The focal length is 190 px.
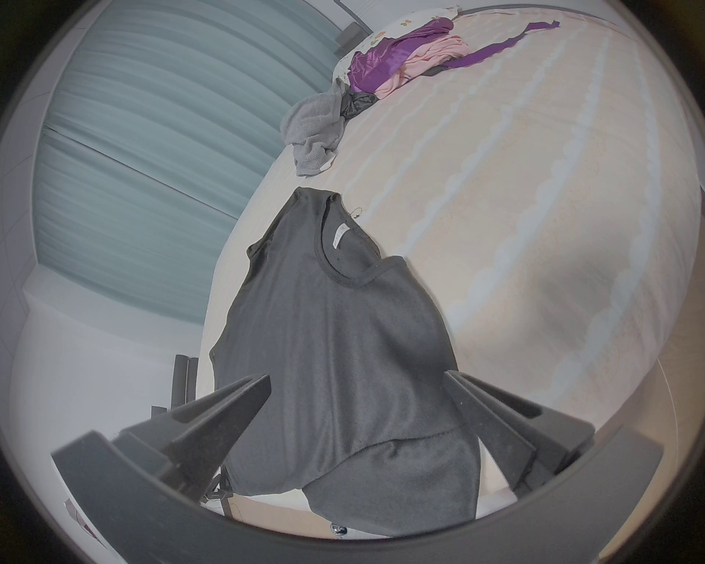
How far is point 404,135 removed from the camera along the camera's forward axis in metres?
0.220

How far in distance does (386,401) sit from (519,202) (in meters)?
0.176

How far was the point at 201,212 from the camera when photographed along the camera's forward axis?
1.287 meters

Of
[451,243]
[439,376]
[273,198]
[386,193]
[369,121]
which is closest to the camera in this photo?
[439,376]

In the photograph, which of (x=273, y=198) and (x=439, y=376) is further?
(x=273, y=198)

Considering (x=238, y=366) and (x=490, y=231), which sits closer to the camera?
(x=490, y=231)

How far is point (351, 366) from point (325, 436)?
7.5cm

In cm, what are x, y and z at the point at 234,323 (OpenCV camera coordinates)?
(-29.3, 10.5, 42.5)

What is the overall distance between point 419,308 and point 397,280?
1.18 inches

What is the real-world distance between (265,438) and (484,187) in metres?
0.389

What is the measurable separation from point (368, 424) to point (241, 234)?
93.3 cm

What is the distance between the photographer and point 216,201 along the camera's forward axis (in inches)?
50.42

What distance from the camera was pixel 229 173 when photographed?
3.912 feet

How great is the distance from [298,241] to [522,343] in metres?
0.312

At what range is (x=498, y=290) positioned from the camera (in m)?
0.105

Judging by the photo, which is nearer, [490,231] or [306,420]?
[490,231]

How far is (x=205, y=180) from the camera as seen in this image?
1.141 meters

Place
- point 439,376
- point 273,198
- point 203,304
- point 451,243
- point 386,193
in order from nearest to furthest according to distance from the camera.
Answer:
point 439,376 < point 451,243 < point 386,193 < point 273,198 < point 203,304

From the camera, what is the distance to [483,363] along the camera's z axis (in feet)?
0.320

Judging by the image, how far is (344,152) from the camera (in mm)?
325

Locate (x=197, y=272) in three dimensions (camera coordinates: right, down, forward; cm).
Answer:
(-160.6, -9.5, 163.7)

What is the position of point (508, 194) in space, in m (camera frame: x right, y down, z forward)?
(0.120, -0.067, 0.113)

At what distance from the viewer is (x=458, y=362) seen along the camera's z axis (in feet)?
0.356
